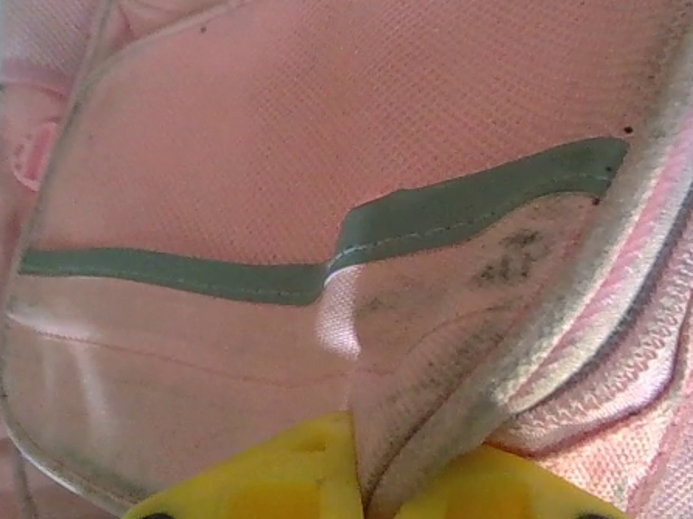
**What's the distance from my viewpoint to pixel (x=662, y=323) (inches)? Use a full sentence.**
The camera is separated from pixel (x=662, y=323) by 3 inches.

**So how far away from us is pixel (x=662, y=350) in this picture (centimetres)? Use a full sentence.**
Looking through the camera, pixel (x=662, y=350) is about 8 centimetres away.

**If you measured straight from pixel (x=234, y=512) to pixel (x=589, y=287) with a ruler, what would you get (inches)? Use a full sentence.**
Going straight from pixel (x=234, y=512) to pixel (x=589, y=287) covers 2 inches.

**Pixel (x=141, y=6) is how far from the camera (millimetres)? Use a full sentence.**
Pixel (x=141, y=6) appears at a camera distance of 246 millimetres.

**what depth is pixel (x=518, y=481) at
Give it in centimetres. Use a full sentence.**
Pixel (x=518, y=481) appears at a camera distance of 7 centimetres.

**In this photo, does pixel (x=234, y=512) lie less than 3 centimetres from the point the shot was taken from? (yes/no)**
no

